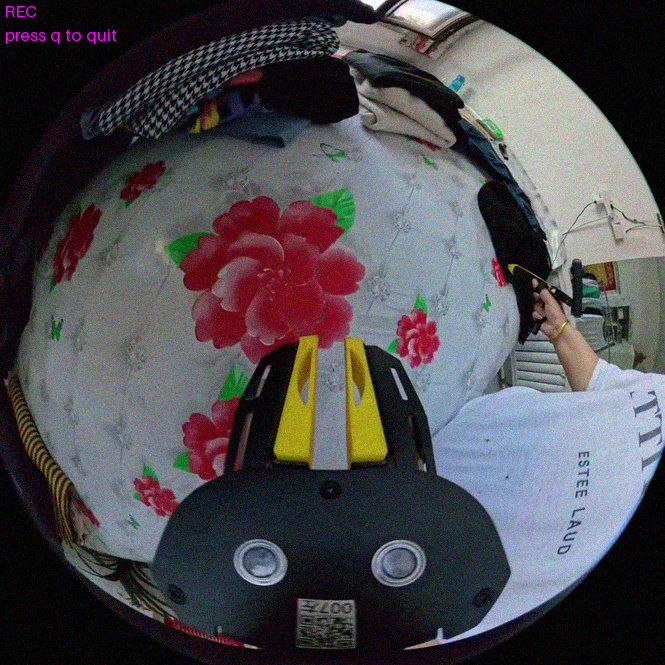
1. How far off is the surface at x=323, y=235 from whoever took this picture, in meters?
about 0.230m
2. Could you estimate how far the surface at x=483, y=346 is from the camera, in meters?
about 0.299m
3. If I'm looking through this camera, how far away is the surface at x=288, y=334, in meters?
about 0.216m
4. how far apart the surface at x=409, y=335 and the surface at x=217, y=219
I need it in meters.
about 0.293m
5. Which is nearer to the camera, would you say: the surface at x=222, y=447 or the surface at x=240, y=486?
the surface at x=240, y=486
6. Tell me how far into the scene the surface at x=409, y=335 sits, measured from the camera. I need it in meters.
about 0.252m
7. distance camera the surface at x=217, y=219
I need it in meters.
about 0.191m
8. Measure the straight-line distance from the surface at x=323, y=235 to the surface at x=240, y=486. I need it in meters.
about 0.257m
